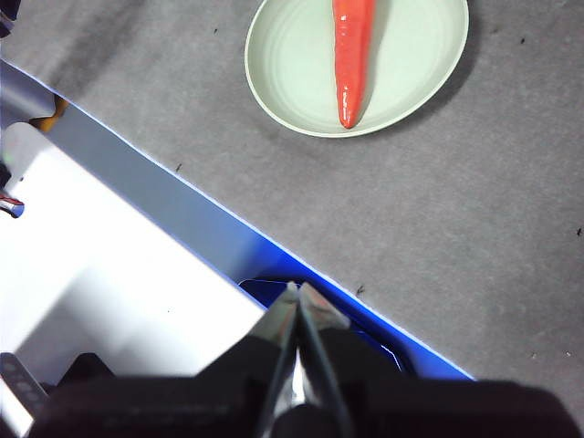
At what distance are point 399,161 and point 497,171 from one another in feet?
0.25

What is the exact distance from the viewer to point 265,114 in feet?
1.31

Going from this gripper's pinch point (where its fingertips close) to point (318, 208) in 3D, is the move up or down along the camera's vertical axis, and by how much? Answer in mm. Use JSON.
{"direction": "up", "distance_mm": 34}

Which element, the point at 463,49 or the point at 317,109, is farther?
the point at 317,109

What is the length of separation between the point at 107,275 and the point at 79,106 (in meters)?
0.20

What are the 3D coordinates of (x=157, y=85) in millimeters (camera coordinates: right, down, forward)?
(-153, -143, 445)

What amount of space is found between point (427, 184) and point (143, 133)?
0.954 ft

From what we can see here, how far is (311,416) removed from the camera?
8.2 cm

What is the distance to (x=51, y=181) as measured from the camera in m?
0.46

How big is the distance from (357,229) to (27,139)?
417 millimetres

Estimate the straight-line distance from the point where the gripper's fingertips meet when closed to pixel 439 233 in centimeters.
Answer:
21.9

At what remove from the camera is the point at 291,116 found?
1.234ft

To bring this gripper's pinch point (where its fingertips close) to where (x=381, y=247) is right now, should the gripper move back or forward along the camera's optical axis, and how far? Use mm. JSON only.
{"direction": "forward", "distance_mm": 200}

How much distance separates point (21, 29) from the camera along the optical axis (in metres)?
0.54

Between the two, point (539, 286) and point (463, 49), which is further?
point (463, 49)

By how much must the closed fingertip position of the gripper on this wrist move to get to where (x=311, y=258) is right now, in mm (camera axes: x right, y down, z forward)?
(11, 9, 214)

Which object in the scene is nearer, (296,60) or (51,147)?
(296,60)

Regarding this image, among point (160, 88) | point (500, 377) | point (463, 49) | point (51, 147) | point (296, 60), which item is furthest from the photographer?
point (51, 147)

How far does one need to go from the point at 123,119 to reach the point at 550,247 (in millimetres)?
418

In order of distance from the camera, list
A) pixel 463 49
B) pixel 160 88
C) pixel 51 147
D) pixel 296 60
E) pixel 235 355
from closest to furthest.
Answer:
pixel 235 355, pixel 463 49, pixel 296 60, pixel 160 88, pixel 51 147

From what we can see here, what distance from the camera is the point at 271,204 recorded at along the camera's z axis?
0.37 metres

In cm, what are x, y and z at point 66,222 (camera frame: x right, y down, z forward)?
(-24.8, 0.5, 44.1)

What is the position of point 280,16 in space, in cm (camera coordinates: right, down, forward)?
(-1.9, -20.1, 41.3)

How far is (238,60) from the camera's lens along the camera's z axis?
16.71 inches

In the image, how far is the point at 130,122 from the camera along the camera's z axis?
441 millimetres

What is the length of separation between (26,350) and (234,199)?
0.877ft

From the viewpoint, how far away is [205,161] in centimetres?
40.3
